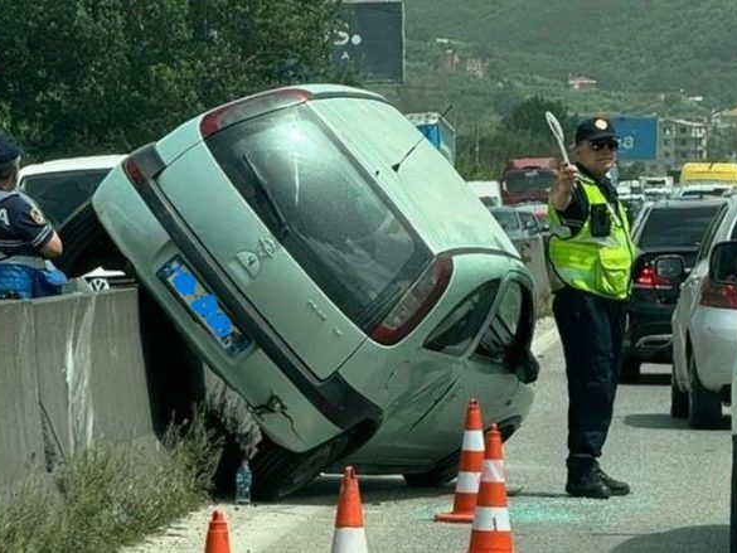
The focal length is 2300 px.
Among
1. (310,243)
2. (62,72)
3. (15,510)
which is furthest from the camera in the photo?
(62,72)

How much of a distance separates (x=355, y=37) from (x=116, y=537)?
65425 millimetres

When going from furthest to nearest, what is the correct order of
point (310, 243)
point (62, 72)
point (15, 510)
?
point (62, 72), point (310, 243), point (15, 510)

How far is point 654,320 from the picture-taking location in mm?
20812

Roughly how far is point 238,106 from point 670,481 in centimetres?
331

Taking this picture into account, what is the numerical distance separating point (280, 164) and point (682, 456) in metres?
4.00

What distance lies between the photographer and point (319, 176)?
11772 millimetres

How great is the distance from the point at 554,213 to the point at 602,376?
903mm

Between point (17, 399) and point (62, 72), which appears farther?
point (62, 72)

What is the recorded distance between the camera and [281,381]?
11.5 meters

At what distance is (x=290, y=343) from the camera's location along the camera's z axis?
11.5m

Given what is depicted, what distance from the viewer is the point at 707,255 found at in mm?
17077

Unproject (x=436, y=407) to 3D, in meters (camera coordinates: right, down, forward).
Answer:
(0.36, 0.69, 12.01)

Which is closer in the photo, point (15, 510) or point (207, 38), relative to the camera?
point (15, 510)

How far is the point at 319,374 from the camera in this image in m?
11.5

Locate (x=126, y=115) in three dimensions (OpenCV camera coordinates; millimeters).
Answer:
(-5105, -3403, 48440)

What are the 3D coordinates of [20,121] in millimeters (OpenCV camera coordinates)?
(-7533, -3357, 49707)

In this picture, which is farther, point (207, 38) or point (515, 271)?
point (207, 38)

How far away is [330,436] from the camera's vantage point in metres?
11.5

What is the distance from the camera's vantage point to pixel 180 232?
38.7 ft

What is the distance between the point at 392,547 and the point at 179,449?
1632 millimetres

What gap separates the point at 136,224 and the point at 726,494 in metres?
3.51

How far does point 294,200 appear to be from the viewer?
11701 mm
